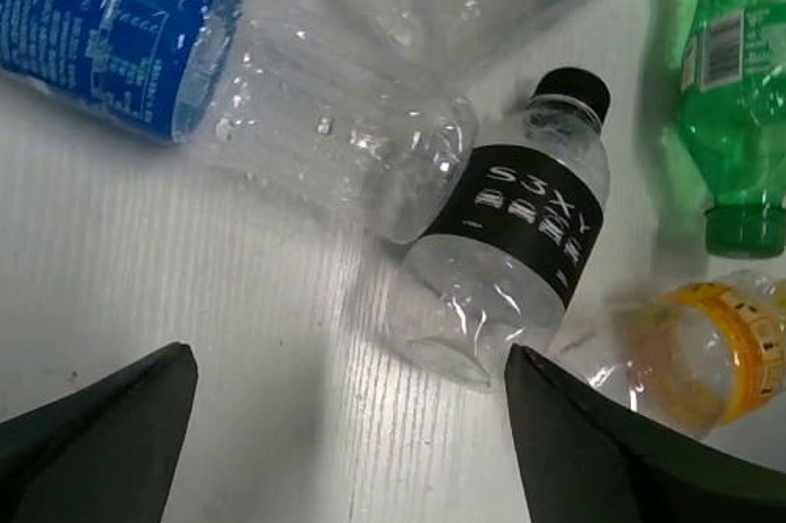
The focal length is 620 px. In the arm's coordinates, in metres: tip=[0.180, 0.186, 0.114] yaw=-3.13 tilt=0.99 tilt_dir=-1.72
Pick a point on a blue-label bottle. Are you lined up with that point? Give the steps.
Blue-label bottle: pixel (93, 10)
Where the gripper would land if lowered straight down: (300, 352)
Error right in the image ≈ -0.071 m
Error up in the image ≈ 0.103 m
Image right, in the arm's axes = (cos(yaw), sin(yaw)) = (cos(-3.13), sin(-3.13)) = (-1.000, -0.012)
Image up, in the arm's axes = (-sin(yaw), cos(yaw)) = (0.012, -1.000)
Move = error right × image right + error up × image up = -0.071 × (-1.000, -0.012) + 0.103 × (0.012, -1.000) = (0.072, -0.102) m
New position = tip + move = (0.180, 0.186) + (0.072, -0.102) = (0.252, 0.084) m
Length of the move = √(0.072² + (-0.102)²) = 0.125 m
Lined up (within 0.02 m)? 0.125 ≥ 0.02, so no
